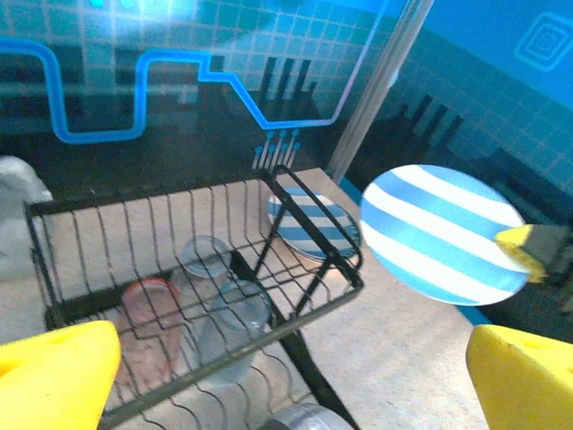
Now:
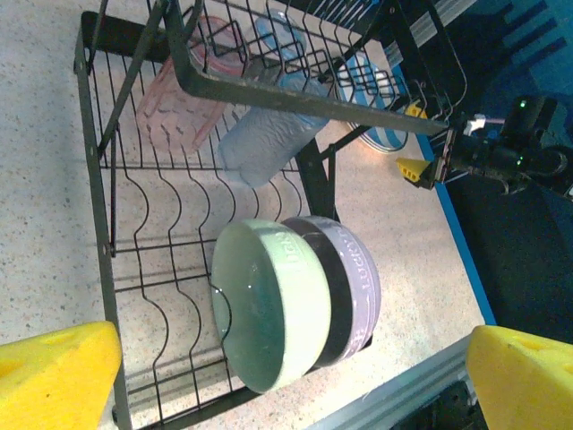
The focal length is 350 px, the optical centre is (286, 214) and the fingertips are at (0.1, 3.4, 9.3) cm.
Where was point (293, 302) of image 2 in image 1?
out of view
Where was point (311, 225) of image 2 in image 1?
[284, 426]
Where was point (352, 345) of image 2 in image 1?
out of view
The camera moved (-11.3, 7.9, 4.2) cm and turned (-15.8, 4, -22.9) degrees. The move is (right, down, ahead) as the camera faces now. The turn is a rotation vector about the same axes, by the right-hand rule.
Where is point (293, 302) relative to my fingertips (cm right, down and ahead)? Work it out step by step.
Same point in image 1: out of view, so can't triangulate
Depth by eye ≈ 26.2 cm
Right of the camera = (x - centre x) · depth / focal length = (293 - 286) · 26.2 / 350 = 0.5 cm
Down from the camera = (y - centre y) · depth / focal length = (302 - 214) · 26.2 / 350 = 6.6 cm
From the fingertips = (right, down, depth) - fingertips = (0.5, 6.6, 26.2) - (0.1, 3.4, 9.3) = (0.4, 3.2, 16.9) cm
Between the fingers? no
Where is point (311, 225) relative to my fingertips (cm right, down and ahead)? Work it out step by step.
Same point in image 1: (284, 426)
Lens distortion: small
With the camera's turn undone = (284, 426) rotated by (15.8, -4, 22.9) degrees = (205, 294)
Disparity in x = 205 - 311 = -106 px
Pixels from centre = 205 - 286 = -81 px
Depth = (focal length · move right - pixels from centre · move ahead) / disparity = (350 · (-11.3) - (-81) · 4.2) / (-106) = (-3955 - (-340.2)) / (-106) = -3614.8 / (-106) = 34.1 cm
Right of the camera = (x - centre x) · depth / focal length = (311 - 286) · 34.1 / 350 = 2.4 cm
Down from the camera = (y - centre y) · depth / focal length = (225 - 214) · 34.1 / 350 = 1.1 cm
From the fingertips = (right, down, depth) - fingertips = (2.4, 1.1, 34.1) - (0.1, 3.4, 9.3) = (2.3, -2.3, 24.8) cm
Between the fingers? no
